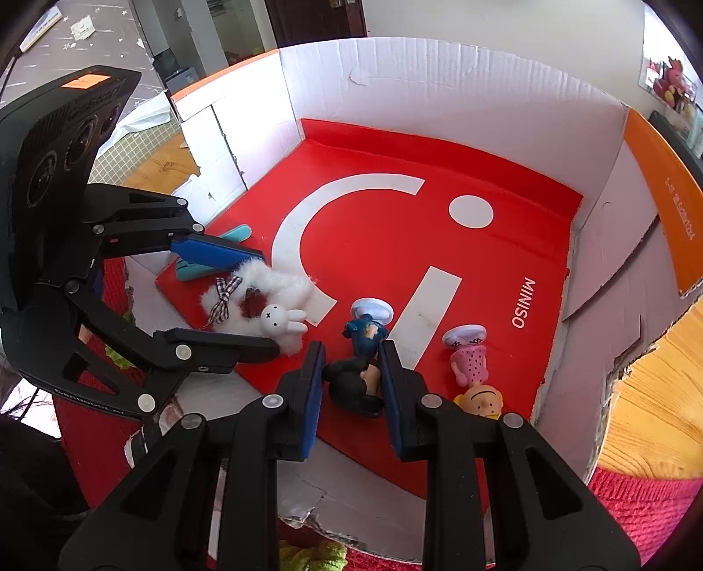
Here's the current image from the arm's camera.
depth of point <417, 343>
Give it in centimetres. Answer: about 13 centimetres
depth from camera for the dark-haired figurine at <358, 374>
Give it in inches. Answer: about 4 inches
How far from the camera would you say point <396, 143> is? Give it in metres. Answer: about 0.20 metres
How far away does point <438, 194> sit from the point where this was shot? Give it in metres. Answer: about 0.18 metres
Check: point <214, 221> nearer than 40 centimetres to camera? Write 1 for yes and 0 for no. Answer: 1
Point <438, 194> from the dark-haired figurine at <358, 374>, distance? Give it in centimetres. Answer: about 14 centimetres
